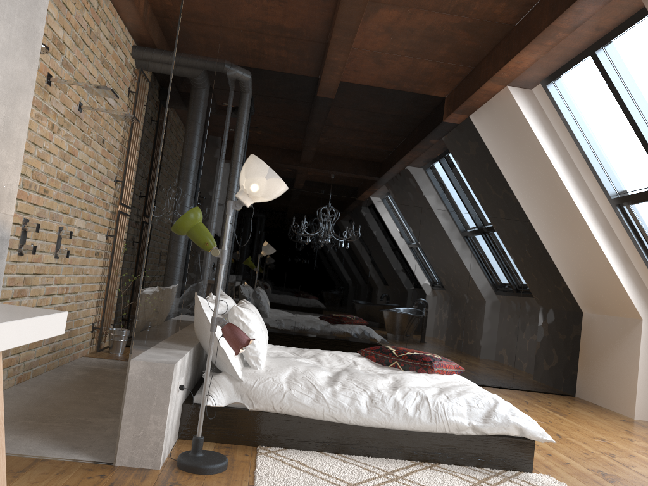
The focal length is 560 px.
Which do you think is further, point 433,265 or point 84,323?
point 433,265

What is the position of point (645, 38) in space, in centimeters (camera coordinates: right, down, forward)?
(240, -153, 420)

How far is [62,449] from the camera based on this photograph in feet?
9.09

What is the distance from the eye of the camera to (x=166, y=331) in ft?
11.6

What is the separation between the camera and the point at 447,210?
6685 mm

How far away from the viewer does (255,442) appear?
3.19 meters

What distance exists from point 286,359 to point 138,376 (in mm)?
1223

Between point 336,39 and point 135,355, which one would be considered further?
point 336,39

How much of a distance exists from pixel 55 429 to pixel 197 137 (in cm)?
197

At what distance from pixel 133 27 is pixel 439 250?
13.3 feet

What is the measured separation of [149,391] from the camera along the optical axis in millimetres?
2669

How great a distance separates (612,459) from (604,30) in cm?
320

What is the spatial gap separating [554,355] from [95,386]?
5.13m

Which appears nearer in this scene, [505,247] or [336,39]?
[336,39]

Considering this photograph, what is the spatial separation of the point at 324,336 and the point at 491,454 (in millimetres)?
3307

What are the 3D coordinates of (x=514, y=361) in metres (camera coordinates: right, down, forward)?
(2.25, 1.40, 6.65)

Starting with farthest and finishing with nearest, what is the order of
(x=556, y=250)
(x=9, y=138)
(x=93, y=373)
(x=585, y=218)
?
(x=556, y=250), (x=585, y=218), (x=93, y=373), (x=9, y=138)

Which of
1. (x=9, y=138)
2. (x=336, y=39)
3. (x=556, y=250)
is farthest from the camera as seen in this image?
(x=556, y=250)

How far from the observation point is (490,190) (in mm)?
6750

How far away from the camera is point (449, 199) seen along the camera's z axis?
670 cm

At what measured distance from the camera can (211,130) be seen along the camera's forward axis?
14.3 ft

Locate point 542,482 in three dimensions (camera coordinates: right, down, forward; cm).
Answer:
(121, 133, 312)

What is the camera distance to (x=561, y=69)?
5116 mm
